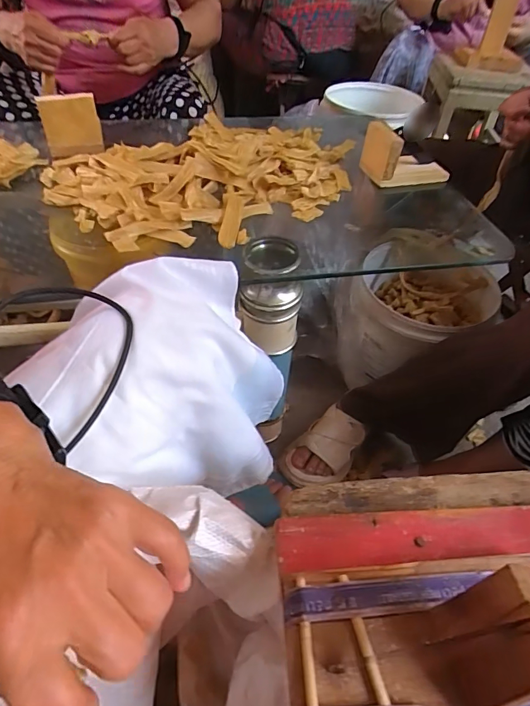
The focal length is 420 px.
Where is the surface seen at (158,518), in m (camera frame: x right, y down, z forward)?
(-0.055, 0.086, 0.216)

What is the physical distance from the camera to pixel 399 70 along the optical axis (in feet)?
4.189

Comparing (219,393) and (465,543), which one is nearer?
(465,543)

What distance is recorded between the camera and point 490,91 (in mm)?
987

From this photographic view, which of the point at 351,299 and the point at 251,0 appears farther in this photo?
the point at 251,0

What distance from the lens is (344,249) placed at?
2.795ft

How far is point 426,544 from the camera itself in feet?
0.930

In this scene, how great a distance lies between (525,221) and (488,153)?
18.2cm

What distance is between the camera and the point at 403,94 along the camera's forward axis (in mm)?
1230

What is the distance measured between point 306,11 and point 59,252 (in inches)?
51.80

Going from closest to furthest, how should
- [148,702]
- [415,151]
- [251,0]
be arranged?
1. [148,702]
2. [415,151]
3. [251,0]

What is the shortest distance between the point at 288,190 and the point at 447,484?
409 mm

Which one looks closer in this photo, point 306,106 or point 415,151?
point 415,151

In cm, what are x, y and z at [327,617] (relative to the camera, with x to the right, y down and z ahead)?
(3.5, 14.8, 23.3)

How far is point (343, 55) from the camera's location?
4.692 ft

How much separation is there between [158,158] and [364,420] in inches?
21.07

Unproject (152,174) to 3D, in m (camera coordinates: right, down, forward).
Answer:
(-0.144, -0.228, 0.532)

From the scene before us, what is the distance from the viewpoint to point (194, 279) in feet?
1.308

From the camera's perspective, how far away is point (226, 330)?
0.394 metres

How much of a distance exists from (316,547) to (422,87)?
1524 millimetres

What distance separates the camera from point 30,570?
6.86 inches

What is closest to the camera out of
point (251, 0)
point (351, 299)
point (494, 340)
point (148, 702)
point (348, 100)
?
point (148, 702)

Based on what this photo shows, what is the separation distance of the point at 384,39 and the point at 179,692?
7.018 feet
